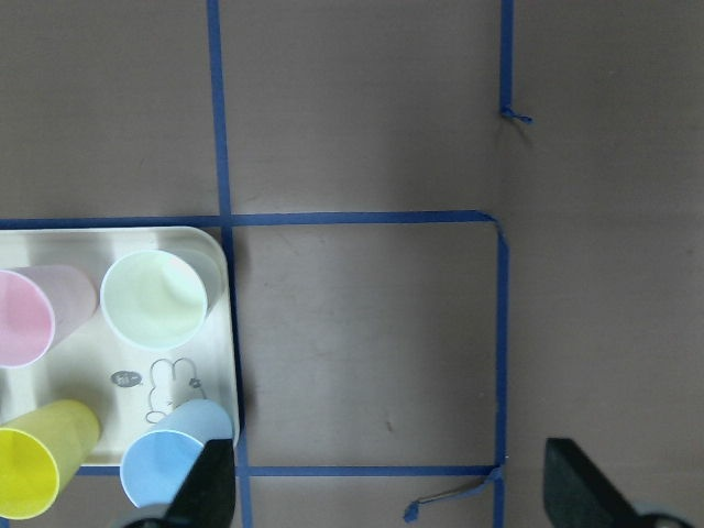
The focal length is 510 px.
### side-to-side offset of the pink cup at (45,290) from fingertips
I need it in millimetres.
243 millimetres to the left

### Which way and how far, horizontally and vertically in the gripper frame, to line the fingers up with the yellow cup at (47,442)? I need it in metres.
0.254 metres to the left, 0.107 metres down

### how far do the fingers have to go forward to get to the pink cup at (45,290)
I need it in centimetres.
~21.9 centimetres

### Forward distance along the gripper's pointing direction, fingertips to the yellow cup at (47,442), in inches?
~8.8 inches

